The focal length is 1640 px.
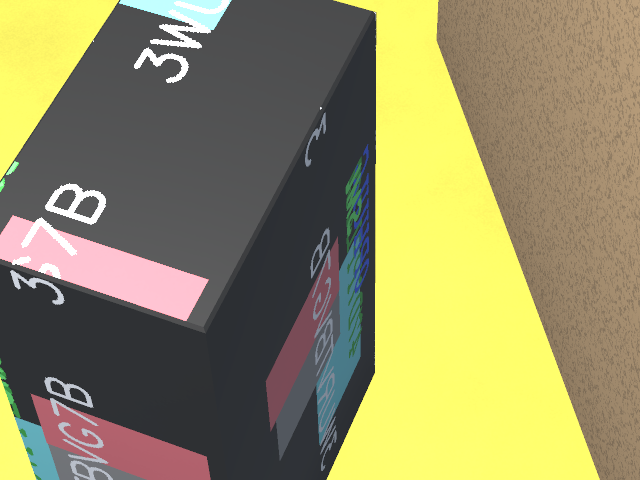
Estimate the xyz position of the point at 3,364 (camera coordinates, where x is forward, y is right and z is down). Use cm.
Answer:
(37.7, -7.3, 2.9)

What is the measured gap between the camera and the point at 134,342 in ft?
1.12

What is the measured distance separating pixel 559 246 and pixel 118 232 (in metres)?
0.18

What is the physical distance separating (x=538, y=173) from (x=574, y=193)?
0.04 metres

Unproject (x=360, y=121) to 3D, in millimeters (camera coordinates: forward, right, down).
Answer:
(395, 10, -29)

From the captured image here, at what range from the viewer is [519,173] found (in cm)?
50.8

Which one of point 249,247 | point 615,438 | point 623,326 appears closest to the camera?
point 249,247

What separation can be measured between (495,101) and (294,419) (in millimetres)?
146

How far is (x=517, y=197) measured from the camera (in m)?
0.52

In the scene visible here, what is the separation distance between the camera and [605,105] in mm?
407

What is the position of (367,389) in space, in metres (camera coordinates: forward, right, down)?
(0.505, 0.015, 0.046)

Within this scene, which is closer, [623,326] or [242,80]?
[242,80]

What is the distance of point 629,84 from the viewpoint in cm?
38.5

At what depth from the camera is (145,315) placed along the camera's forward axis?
33.2cm

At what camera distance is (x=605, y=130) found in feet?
1.35

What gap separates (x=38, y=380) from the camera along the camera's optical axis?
0.38 m

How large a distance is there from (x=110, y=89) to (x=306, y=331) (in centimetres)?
8.3

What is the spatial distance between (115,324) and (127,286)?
10mm

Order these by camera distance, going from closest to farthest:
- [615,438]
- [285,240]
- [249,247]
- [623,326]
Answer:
[249,247], [285,240], [623,326], [615,438]

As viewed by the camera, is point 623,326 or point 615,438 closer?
point 623,326

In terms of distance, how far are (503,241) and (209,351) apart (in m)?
0.22

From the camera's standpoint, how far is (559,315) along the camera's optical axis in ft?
1.62

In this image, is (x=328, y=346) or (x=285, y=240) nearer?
(x=285, y=240)
